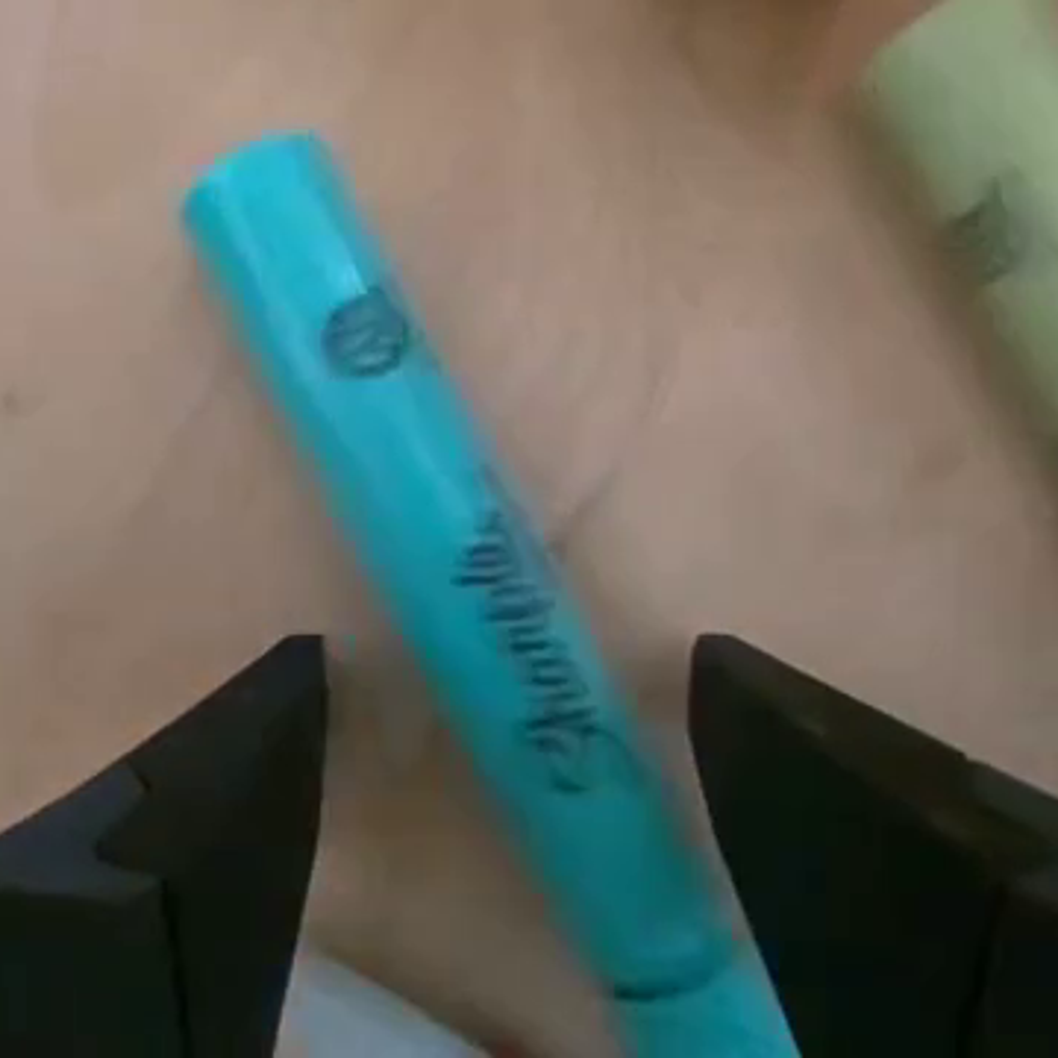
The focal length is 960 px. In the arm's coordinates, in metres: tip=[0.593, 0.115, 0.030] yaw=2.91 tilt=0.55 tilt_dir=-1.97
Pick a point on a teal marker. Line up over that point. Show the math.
Teal marker: at (477, 601)
Spot straight below the gripper: (494, 691)
Offset right in the picture ≈ -0.005 m
Offset up in the picture ≈ 0.009 m
Picture right, in the arm's axes = (cos(yaw), sin(yaw)) = (cos(2.91), sin(2.91)) = (-0.973, 0.230)
Picture up, in the arm's axes = (-sin(yaw), cos(yaw)) = (-0.230, -0.973)
Move = offset right × picture right + offset up × picture up = -0.005 × (-0.973, 0.230) + 0.009 × (-0.230, -0.973) = (0.003, -0.010) m
Goal = tip + move = (0.593, 0.115) + (0.003, -0.010) = (0.596, 0.105) m
Distance to move = √(0.003² + (-0.010)²) = 0.010 m
Lined up before the move (within 0.02 m)? 0.010 < 0.02, so yes
